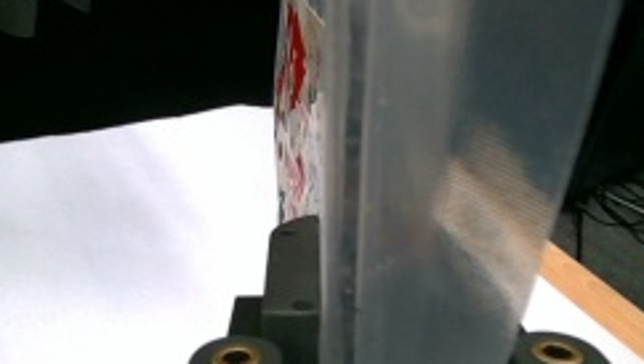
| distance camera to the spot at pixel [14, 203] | 19.3 in. |
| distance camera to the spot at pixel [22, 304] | 15.8 in. |
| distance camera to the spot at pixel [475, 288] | 2.4 in. |
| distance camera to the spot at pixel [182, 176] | 21.8 in. |
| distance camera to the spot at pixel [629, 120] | 66.8 in. |
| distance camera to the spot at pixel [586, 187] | 71.0 in. |
